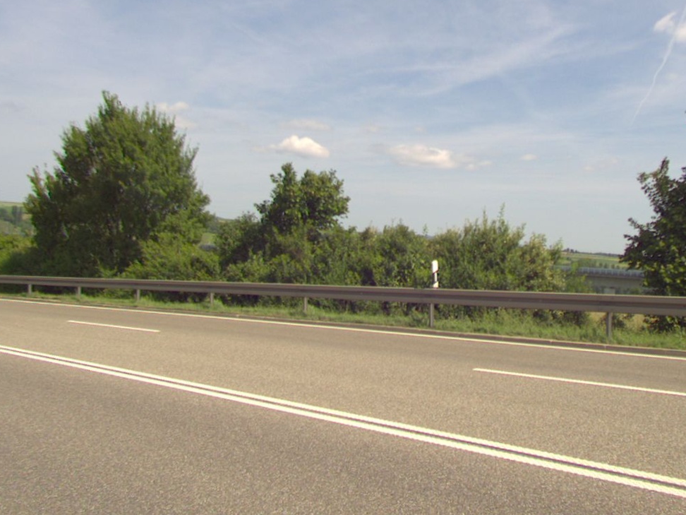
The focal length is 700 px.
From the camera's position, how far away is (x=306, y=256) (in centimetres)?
2126

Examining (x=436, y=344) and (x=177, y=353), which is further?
(x=436, y=344)

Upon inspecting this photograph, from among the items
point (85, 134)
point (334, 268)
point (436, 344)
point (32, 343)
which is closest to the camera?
point (436, 344)

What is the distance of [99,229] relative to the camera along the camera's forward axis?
30986 mm

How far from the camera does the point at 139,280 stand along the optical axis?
2740 cm

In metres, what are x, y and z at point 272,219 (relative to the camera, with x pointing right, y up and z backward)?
(-2.35, 1.26, -24.21)

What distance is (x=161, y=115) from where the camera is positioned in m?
31.3

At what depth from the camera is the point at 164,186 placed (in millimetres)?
28854

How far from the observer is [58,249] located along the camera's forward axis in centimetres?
3350

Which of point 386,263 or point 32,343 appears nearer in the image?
point 32,343

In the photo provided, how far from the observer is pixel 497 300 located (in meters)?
13.6

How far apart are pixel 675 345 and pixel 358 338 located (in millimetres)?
5726

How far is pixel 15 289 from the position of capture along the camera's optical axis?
34.8 m

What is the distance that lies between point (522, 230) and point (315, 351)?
26.0ft

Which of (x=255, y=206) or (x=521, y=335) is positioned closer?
(x=521, y=335)

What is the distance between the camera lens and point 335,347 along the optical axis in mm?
12297

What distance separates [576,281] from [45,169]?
2639 cm

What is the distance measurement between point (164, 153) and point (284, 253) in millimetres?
10026

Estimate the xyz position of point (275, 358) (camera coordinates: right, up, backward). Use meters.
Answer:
(-0.99, -1.48, -10.72)

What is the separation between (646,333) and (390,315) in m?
6.79

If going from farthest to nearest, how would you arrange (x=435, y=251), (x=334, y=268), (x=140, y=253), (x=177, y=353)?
(x=140, y=253), (x=334, y=268), (x=435, y=251), (x=177, y=353)

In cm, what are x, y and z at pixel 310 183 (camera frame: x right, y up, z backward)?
(-108, 242, -2370)

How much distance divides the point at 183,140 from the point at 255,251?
8418 millimetres
